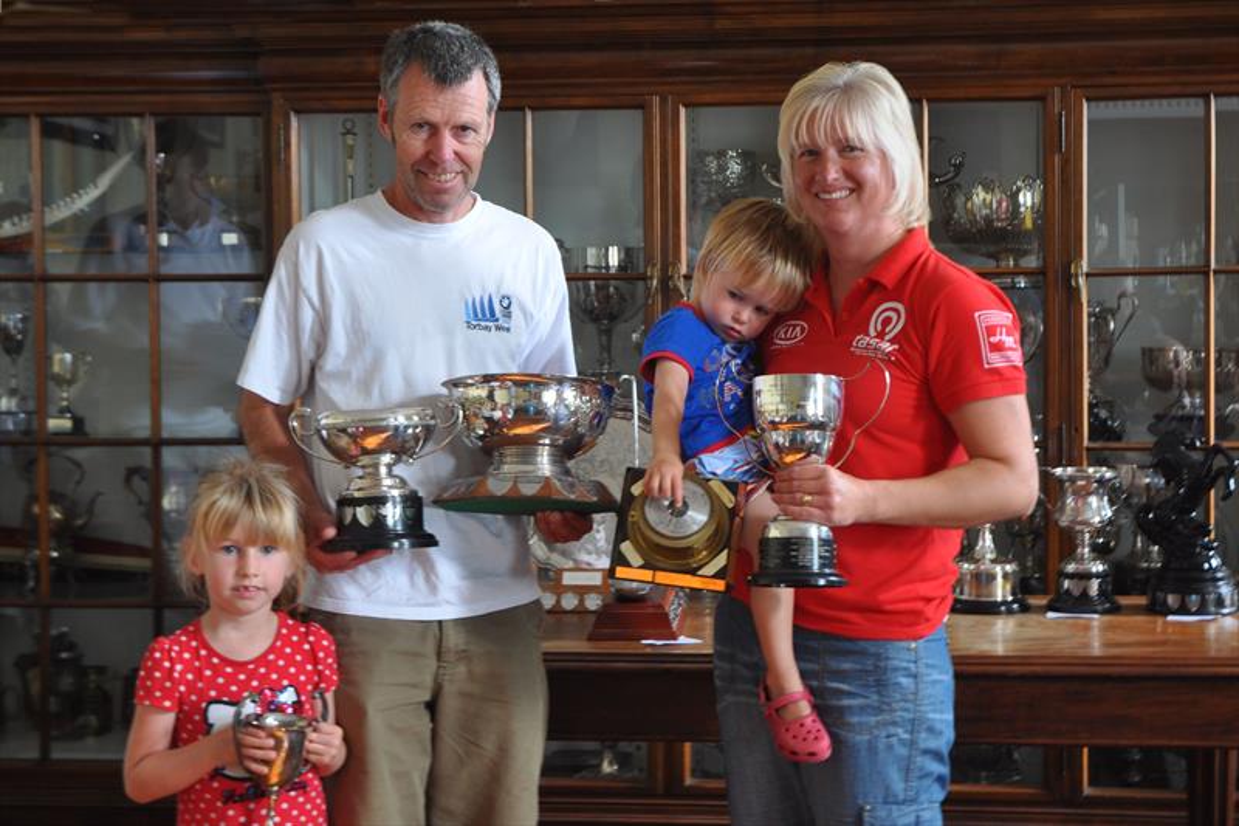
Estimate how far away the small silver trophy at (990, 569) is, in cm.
280.9
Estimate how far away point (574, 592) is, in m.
2.887
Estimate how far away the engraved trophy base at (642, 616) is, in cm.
256.8
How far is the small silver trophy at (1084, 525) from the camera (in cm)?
287.7
